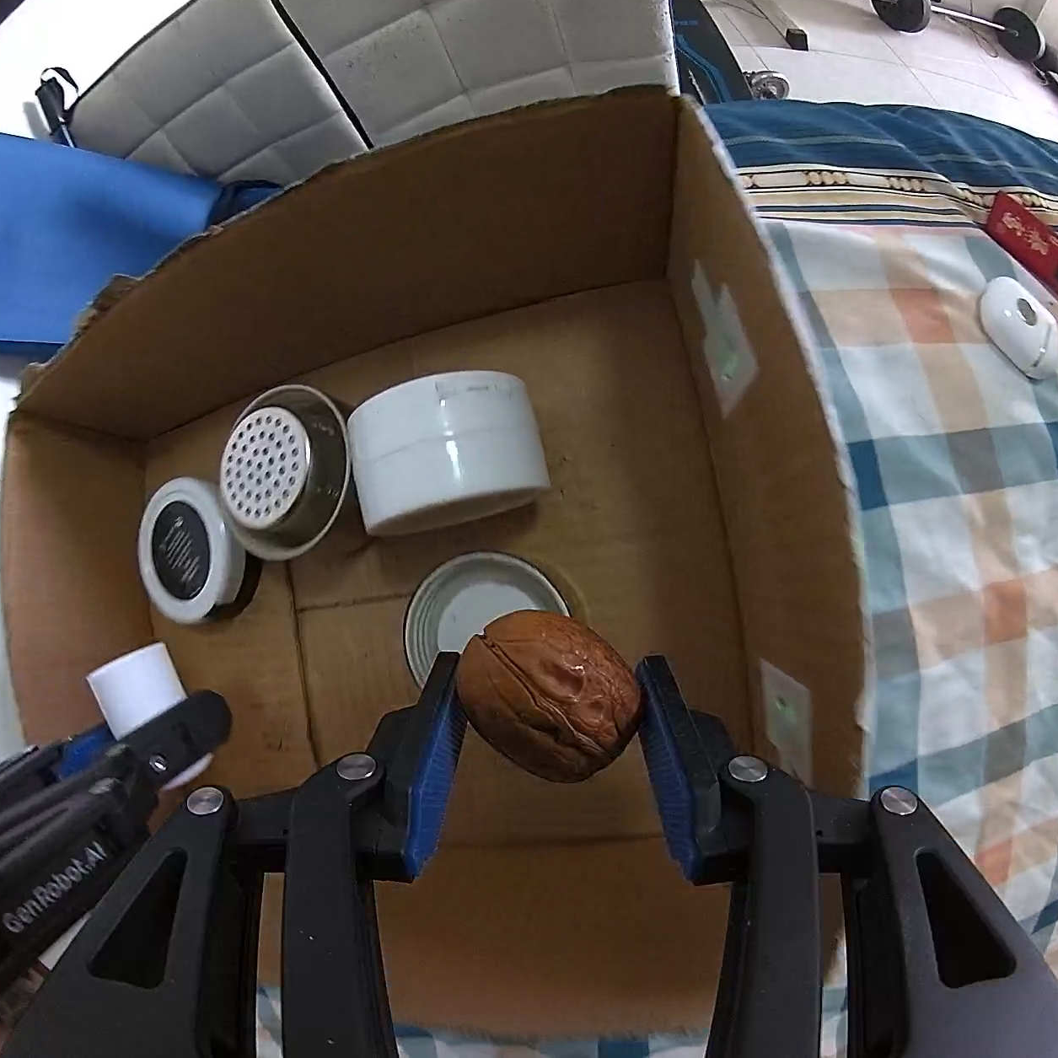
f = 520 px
To pick up the brown walnut at x=550, y=706, how wide is it across, in cm? Roughly is fine.
Answer:
4
Please report the distance between the lens and the cup at x=137, y=688. I need it in cm. Roughly is fine.
Answer:
12
